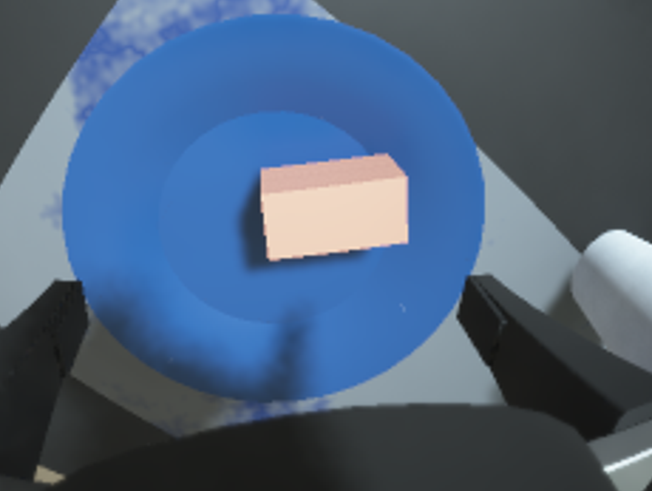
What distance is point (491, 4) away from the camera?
186mm

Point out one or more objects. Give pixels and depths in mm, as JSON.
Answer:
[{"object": "plate", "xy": [199, 211], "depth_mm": 205}, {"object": "block", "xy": [333, 205], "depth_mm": 178}]

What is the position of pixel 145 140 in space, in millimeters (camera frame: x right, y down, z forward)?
(-70, -40, 182)

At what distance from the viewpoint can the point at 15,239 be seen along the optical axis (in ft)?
0.672

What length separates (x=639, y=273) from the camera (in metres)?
0.206

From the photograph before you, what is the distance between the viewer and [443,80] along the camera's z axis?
7.79 inches

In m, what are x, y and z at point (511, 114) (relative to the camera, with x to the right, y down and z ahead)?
(0.084, -0.054, 0.209)

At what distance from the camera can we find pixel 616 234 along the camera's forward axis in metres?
0.241

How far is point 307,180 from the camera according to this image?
0.595 feet

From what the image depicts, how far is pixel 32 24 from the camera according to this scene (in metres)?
0.163

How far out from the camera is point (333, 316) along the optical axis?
0.773 feet
